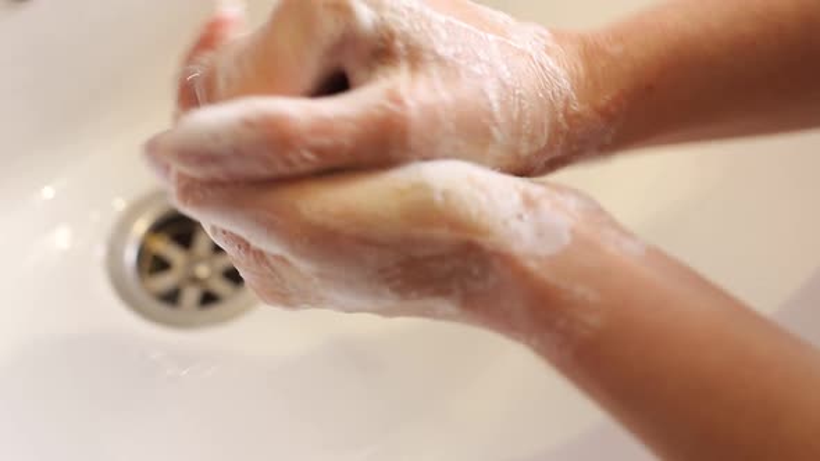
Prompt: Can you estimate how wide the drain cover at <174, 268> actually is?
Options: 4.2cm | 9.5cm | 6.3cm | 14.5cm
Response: 6.3cm

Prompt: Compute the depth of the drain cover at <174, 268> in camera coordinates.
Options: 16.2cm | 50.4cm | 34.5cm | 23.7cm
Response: 50.4cm

